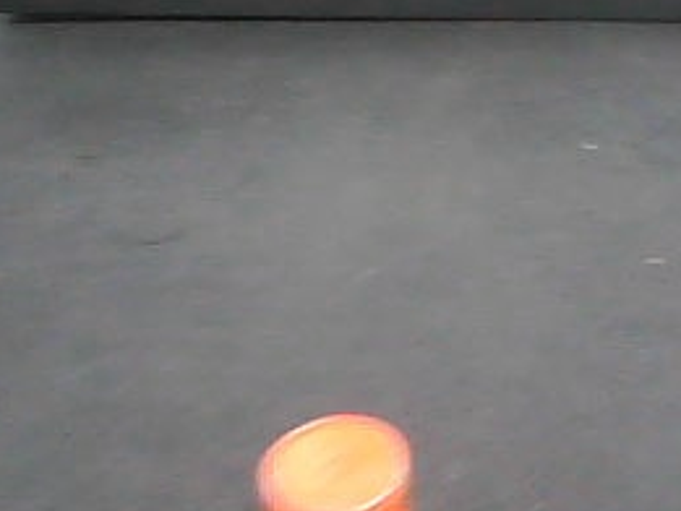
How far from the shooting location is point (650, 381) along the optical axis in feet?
1.877

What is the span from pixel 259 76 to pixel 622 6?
0.845 feet

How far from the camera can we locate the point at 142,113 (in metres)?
0.798

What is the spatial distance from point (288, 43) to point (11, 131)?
194 mm

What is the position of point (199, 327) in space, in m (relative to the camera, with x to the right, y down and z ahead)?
(-0.066, 0.034, 0.618)

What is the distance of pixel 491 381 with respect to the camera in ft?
1.890

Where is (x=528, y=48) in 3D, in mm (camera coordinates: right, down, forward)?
(127, -140, 856)

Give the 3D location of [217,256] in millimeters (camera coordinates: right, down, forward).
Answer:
(-63, 1, 667)

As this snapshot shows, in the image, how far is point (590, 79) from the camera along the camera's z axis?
81.4 centimetres

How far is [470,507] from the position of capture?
1.686 ft

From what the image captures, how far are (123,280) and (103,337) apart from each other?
4.7cm

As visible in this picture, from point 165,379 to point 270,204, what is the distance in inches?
5.88

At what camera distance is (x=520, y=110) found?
78.4 cm

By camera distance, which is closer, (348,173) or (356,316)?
(356,316)

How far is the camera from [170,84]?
0.829m

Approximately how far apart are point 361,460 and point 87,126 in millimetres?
422

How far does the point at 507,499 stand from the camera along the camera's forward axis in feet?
1.693

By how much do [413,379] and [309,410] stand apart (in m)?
0.050

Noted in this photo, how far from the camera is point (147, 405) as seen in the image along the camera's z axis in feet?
1.884
